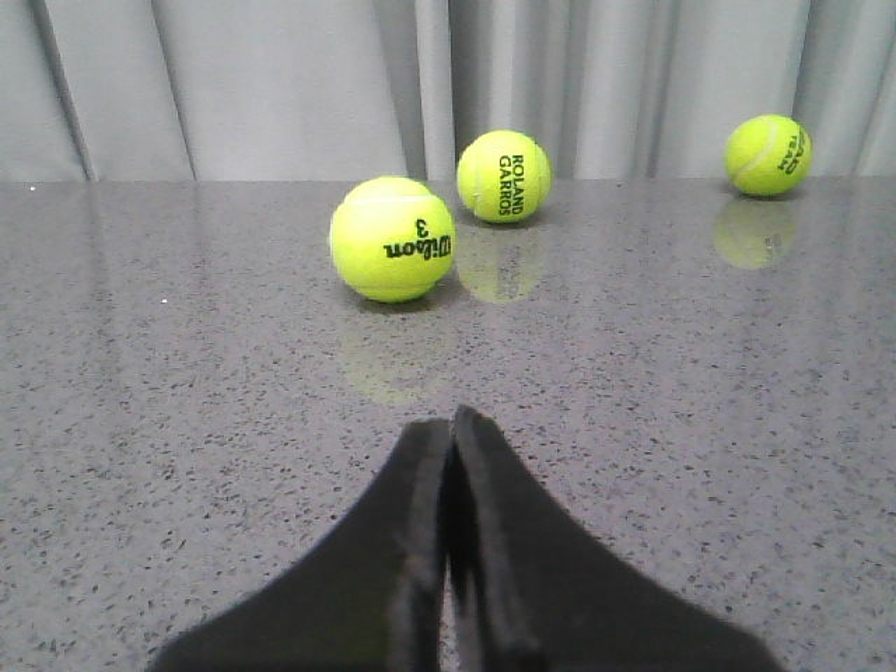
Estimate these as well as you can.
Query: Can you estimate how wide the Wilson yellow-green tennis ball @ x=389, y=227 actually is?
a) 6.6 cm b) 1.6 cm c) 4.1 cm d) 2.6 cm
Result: a
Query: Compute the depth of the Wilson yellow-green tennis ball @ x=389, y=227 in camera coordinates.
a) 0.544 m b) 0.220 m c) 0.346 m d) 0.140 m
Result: c
